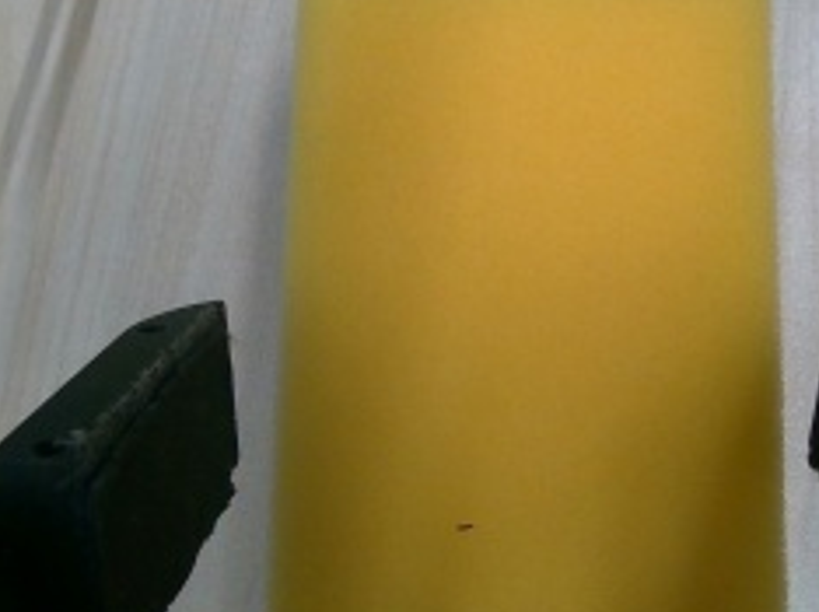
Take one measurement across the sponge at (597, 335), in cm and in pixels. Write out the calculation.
Physical span ≈ 6.7 cm
Edges: (285, 335), (775, 335)
Span in pixels = 775 - 285 = 490 px
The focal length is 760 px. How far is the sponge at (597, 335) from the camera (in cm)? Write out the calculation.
Distance from the camera = focal length × physical span / span in pixels = 760 × 6.7 / 490 = 10.4 cm
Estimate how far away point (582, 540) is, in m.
0.099
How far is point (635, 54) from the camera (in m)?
0.107
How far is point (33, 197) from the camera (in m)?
0.144
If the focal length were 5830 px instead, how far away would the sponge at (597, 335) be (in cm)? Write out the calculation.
Distance from the camera = focal length × physical span / span in pixels = 5830 × 6.7 / 490 = 79.7 cm
